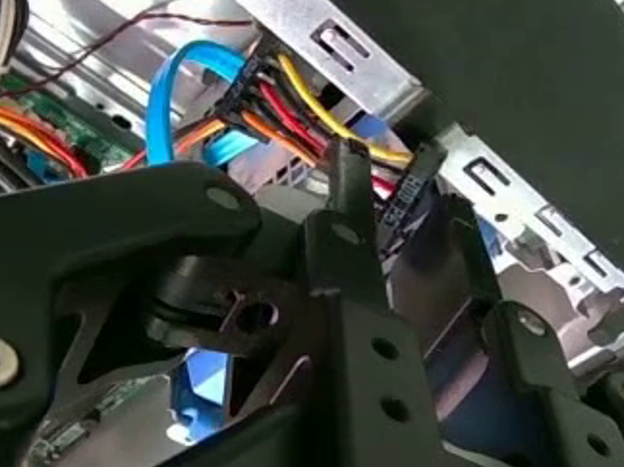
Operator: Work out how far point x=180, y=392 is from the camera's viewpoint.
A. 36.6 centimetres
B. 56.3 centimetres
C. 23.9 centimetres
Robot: C
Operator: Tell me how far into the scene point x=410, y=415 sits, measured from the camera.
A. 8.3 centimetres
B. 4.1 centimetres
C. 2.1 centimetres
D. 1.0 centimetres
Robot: A
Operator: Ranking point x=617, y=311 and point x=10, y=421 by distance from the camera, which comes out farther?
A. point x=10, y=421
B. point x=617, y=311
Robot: B
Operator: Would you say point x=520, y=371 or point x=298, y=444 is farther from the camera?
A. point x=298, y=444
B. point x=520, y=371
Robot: B
